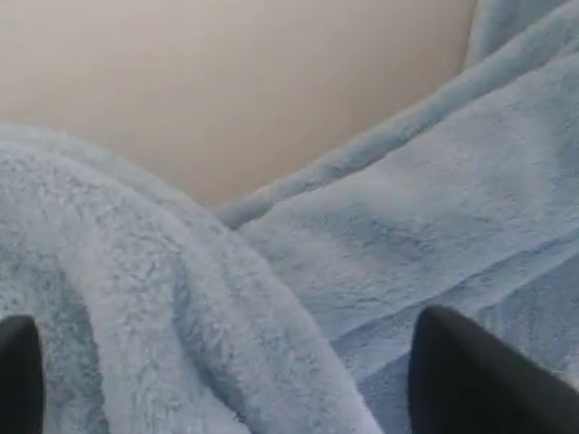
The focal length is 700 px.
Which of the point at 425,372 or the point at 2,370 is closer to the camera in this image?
the point at 2,370

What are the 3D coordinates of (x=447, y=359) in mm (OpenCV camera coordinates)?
(23, 21, 106)

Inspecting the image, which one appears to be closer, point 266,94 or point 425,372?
point 425,372

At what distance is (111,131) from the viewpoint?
9.75 inches

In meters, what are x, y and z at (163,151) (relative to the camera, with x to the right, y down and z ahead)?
(-0.046, -0.024, 0.253)

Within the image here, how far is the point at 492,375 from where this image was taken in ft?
0.32

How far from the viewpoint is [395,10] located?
30.0 centimetres

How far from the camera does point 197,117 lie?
0.854ft

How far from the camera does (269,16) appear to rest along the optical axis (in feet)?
0.92

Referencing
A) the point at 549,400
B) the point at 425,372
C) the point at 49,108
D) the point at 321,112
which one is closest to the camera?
the point at 549,400

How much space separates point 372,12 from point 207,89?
0.08m

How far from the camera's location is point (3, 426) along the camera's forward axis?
0.311 feet

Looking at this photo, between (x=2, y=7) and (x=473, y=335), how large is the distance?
0.21 meters

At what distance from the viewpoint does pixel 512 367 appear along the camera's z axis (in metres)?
0.10

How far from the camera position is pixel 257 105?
27.0 centimetres

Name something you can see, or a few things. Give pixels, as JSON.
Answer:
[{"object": "towel", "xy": [131, 311]}]
